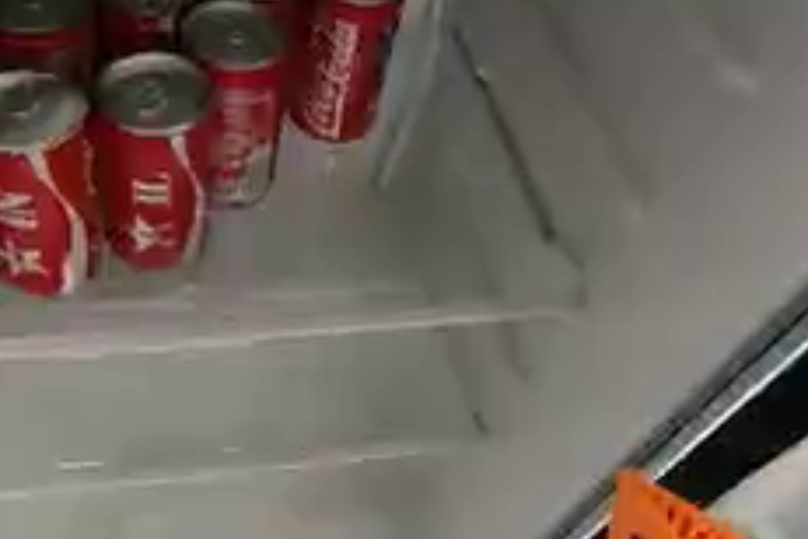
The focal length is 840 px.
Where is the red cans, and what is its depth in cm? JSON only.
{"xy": [29, 183], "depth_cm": 36.9}
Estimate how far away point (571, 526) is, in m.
0.524
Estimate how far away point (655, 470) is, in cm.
44.1
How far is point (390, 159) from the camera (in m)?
0.703
